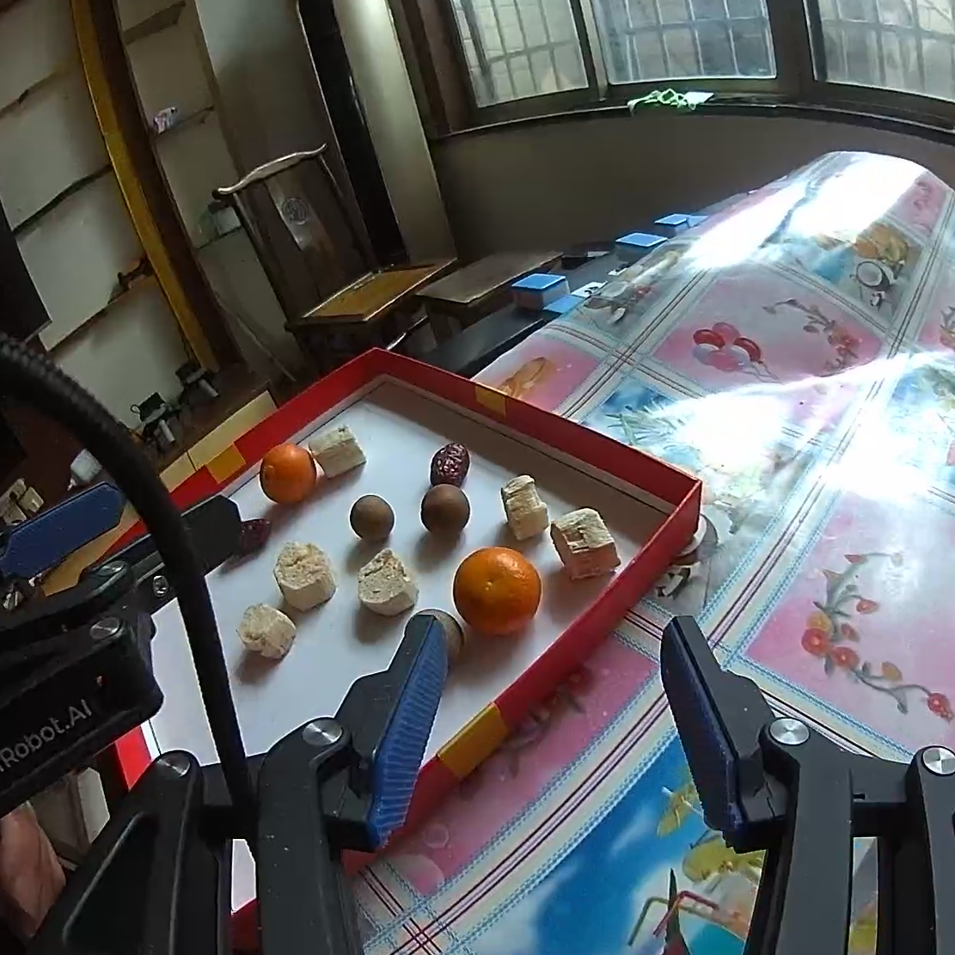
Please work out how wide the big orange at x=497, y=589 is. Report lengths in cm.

approximately 3.3 cm

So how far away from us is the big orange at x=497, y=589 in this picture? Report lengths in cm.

approximately 19.0 cm

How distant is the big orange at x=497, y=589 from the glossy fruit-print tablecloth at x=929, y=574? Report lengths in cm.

approximately 18.7 cm

